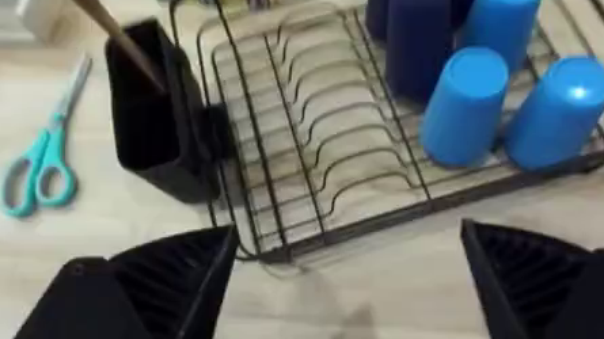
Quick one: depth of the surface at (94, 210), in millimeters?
537 millimetres
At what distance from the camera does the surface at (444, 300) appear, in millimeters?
451 millimetres
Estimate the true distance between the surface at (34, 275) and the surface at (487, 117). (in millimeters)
463 millimetres
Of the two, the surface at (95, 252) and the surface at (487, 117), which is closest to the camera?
The surface at (487, 117)
